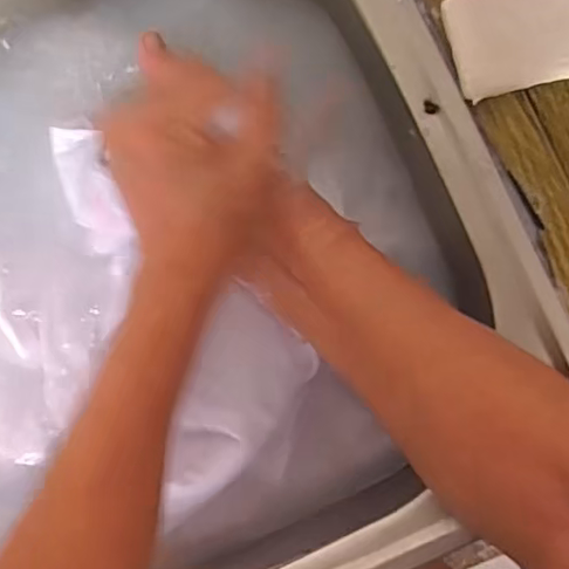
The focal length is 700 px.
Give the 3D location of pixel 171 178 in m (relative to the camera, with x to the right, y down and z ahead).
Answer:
(-0.049, -0.046, 0.300)

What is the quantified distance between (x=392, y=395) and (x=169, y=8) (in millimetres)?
260

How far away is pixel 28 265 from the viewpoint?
15.98 inches

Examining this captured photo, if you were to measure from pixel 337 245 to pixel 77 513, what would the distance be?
0.168 m

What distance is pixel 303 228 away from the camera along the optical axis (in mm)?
346

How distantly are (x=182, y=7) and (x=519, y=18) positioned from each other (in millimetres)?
192

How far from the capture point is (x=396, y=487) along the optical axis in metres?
0.394

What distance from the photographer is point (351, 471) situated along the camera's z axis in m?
0.399

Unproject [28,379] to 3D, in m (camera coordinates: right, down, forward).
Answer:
(-0.147, 0.055, 0.402)

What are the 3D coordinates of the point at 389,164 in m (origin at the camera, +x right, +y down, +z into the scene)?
(0.062, -0.072, 0.417)

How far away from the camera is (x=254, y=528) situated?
1.325 ft

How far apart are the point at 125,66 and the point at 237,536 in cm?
28.0

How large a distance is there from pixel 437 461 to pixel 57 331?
0.727 feet

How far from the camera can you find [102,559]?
11.81 inches

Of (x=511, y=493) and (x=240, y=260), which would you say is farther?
(x=240, y=260)

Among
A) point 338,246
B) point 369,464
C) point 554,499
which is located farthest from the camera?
point 369,464

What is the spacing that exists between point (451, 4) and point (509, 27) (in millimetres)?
32

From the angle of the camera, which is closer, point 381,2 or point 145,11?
point 381,2

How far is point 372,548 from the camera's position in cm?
35.1

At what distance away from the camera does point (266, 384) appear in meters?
0.374

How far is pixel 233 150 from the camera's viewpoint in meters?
0.307

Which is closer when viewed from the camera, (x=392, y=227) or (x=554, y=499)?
(x=554, y=499)

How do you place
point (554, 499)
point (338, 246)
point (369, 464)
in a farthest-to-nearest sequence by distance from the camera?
point (369, 464)
point (338, 246)
point (554, 499)
